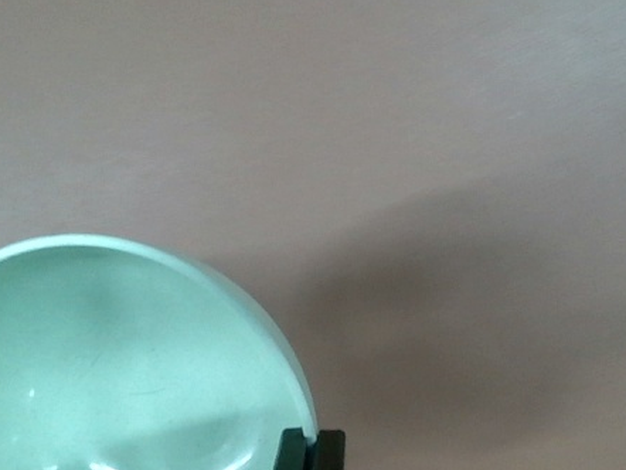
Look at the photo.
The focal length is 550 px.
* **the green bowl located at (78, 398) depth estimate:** 19.9 centimetres
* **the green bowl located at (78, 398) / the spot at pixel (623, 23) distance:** 27.5 centimetres
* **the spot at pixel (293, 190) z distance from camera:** 28.8 centimetres
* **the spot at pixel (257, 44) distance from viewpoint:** 28.4 centimetres
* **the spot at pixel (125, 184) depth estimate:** 31.2 centimetres
